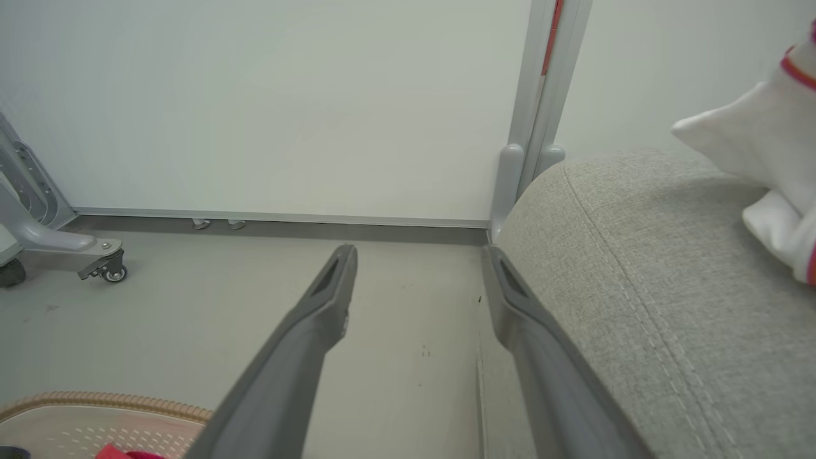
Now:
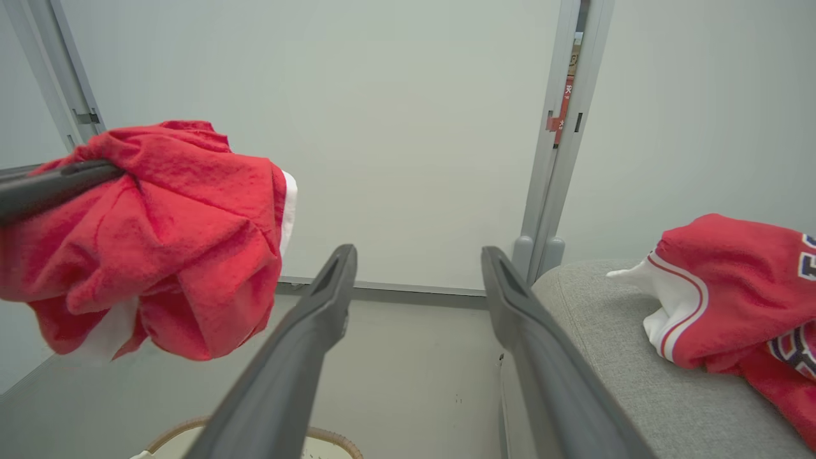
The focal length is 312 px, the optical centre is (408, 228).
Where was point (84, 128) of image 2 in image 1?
out of view
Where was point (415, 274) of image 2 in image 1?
[375, 202]
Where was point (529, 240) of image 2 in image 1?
[519, 148]
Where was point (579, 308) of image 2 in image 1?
[605, 207]
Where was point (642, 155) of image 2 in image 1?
[677, 19]
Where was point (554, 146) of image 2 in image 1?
[557, 6]
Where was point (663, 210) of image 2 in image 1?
[696, 102]
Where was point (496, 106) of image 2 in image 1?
out of view
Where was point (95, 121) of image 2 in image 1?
out of view
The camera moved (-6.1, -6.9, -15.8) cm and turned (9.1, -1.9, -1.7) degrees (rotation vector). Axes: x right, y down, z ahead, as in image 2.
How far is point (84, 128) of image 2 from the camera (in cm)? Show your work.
Same point in image 1: out of view, so can't triangulate
Depth: about 64.0 cm
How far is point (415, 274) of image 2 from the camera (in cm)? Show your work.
Same point in image 1: (375, 202)
Lens distortion: small
Corrected for the turn = (375, 202) rotated by (-9.1, 1.9, 1.7) degrees = (386, 251)
Disparity in x = 386 - 415 = -29 px
Pixels from centre = 386 - 408 = -22 px
Depth = (focal length * move right - pixels from centre * move ahead) / disparity = (312 * (-6.1) - (-22) * (-15.8)) / (-29) = (-1903.2 - 347.6) / (-29) = -2250.8 / (-29) = 77.6 cm
